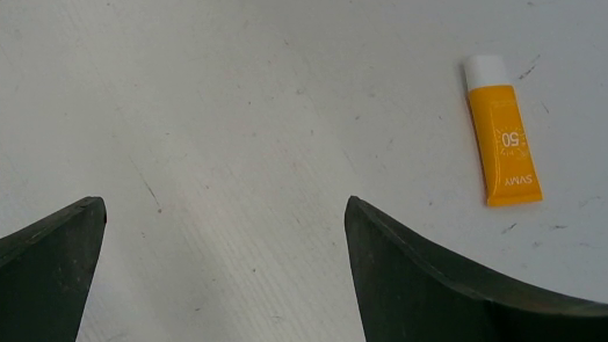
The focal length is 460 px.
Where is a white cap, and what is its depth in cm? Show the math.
Position in the image: (483, 71)
Endpoints: (466, 74), (504, 67)
Size in the image = sqrt((504 - 466)^2 + (74 - 67)^2) = 39 px
Actual size ≈ 3.0 cm
Depth = focal length * actual size / size in the image = 460 * 3.0 / 39 = 35.4 cm
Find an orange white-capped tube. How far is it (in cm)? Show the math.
Position in the image: (512, 182)
Endpoints: (488, 56), (515, 203)
Size in the image = sqrt((515 - 488)^2 + (203 - 56)^2) = 149 px
Actual size ≈ 11.4 cm
Depth = focal length * actual size / size in the image = 460 * 11.4 / 149 = 35.2 cm
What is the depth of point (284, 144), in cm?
32.2
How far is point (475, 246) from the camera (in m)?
0.328
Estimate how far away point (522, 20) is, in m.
0.387
